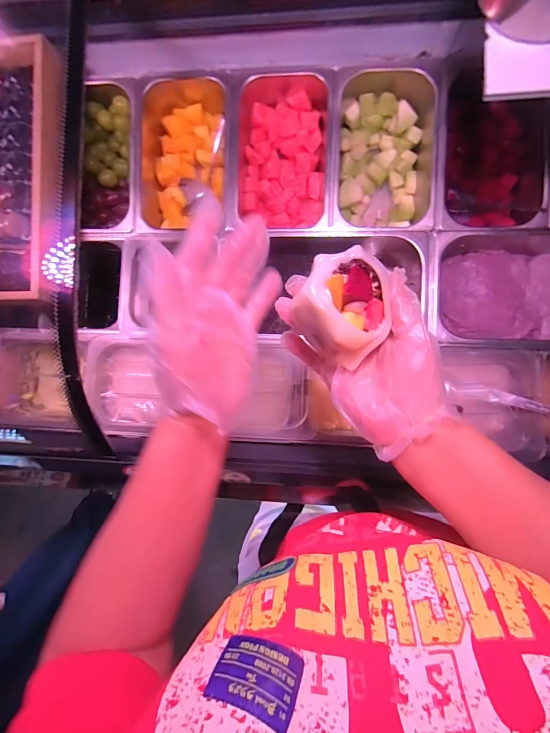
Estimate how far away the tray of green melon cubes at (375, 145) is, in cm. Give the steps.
Opposite edges: (389, 69), (383, 227)
True span ≈ 25.8 cm
Apparent span = √((389 − 383)² + (227 − 69)²) = 158 px
Focal length ≈ 360 px
Depth = focal length × true span / apparent span = 360 × 25.8 / 158 = 58.8 cm
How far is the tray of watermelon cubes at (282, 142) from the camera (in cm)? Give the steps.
Opposite edges: (282, 74), (282, 228)
True span ≈ 25.8 cm
Apparent span = 228 − 74 = 154 px
Depth = focal length × true span / apparent span = 360 × 25.8 / 154 = 60.3 cm
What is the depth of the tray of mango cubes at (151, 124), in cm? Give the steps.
Opposite edges: (160, 80), (157, 227)
True span ≈ 25.6 cm
Apparent span = √((160 − 157)² + (227 − 80)²) = 147 px
Depth = focal length × true span / apparent span = 360 × 25.6 / 147 = 62.7 cm
